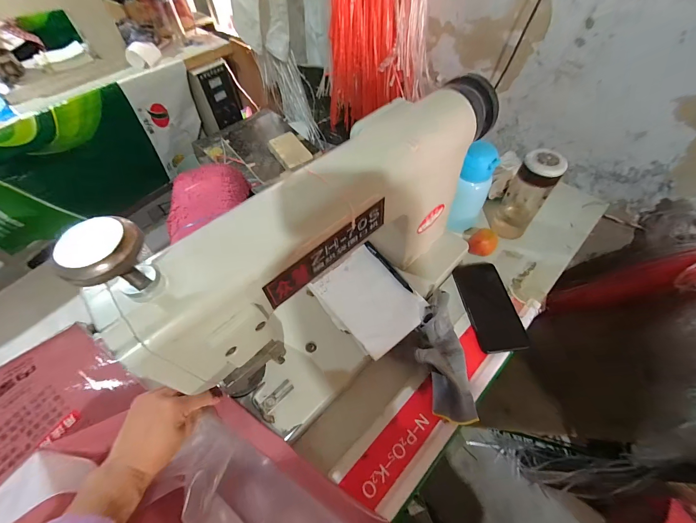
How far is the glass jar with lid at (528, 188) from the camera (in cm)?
57.4
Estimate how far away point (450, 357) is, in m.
0.409
